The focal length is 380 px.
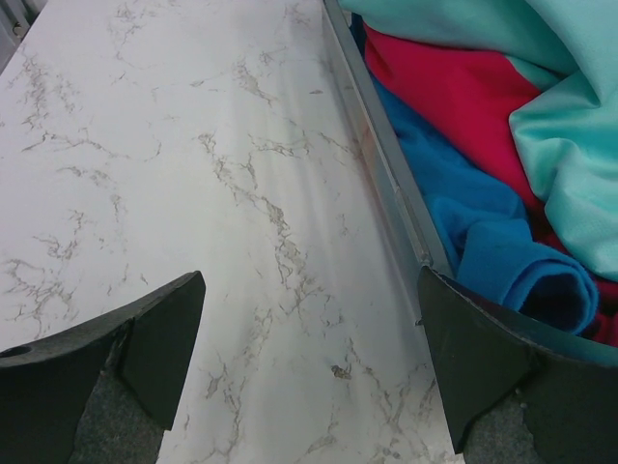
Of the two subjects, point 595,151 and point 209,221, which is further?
point 209,221

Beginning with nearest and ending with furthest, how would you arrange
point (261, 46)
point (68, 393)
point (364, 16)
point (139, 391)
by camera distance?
point (68, 393) < point (139, 391) < point (364, 16) < point (261, 46)

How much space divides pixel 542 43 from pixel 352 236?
156 millimetres

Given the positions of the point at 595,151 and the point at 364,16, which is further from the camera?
the point at 364,16

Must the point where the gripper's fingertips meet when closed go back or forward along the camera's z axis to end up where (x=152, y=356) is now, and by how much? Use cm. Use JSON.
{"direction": "back", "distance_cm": 4.8}

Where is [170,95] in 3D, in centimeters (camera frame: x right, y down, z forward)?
(-12.9, -12.4, 33.7)

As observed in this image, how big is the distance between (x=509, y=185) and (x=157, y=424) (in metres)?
0.207

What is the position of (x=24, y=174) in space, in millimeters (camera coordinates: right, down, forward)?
(-219, -45, 283)

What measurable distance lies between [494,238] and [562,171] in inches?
3.24

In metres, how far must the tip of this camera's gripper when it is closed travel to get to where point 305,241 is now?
0.114

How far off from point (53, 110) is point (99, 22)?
138 mm

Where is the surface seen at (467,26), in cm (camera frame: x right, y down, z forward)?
(8.7, -11.7, 21.1)

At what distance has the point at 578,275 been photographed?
0.409 ft

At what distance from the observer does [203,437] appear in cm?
19.5

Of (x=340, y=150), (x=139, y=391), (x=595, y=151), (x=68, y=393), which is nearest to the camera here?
(x=68, y=393)

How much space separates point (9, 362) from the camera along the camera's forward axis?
63 millimetres

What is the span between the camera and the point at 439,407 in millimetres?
208

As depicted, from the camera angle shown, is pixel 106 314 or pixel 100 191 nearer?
pixel 106 314

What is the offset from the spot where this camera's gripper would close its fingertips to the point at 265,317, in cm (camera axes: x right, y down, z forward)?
(-2.8, 3.3, 8.2)

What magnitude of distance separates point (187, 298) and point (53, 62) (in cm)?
35.7

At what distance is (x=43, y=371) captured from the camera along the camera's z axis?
0.203ft

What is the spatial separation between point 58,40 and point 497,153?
1.385 ft

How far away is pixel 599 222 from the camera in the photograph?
0.171 m

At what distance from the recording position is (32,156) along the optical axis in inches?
11.54

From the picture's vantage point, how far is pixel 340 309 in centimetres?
23.6

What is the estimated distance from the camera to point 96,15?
400 mm

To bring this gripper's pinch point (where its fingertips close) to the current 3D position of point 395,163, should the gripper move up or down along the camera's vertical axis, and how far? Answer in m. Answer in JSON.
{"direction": "up", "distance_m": 0.054}
